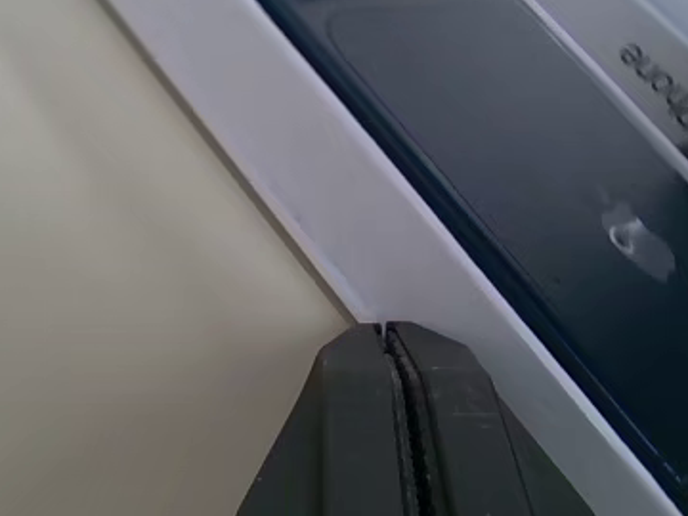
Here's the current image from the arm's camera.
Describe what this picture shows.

A dark gripper points at the white edge of a box-like object with a dark, glossy panel, next to a plain cream surface.

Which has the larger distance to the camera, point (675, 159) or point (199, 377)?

Point (675, 159), by depth.

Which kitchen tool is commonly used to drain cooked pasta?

A colander is commonly used to drain cooked pasta.

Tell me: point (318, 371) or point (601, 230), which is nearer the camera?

It looks like point (318, 371) is nearer.

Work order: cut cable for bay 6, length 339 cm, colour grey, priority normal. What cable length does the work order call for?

The work order calls for 339 cm of cable.

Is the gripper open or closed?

The gripper is closed, with its two fingers together.

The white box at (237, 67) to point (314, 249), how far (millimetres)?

27 mm

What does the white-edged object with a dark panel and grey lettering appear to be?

It appears to be a white box, probably packaging for a phone.

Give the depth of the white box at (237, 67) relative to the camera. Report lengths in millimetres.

Approximately 105 mm.

